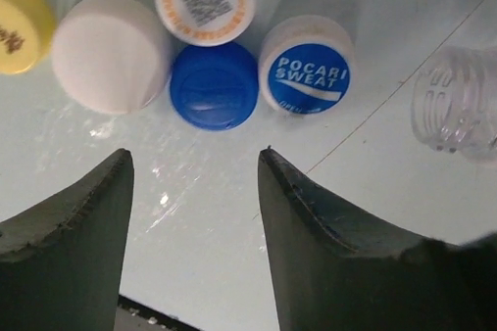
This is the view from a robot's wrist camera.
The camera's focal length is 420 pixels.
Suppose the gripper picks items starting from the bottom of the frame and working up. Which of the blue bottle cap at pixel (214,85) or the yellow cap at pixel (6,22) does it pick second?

the yellow cap

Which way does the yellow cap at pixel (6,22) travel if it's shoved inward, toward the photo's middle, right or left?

right

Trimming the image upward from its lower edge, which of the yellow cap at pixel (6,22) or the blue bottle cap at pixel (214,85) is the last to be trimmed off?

the yellow cap

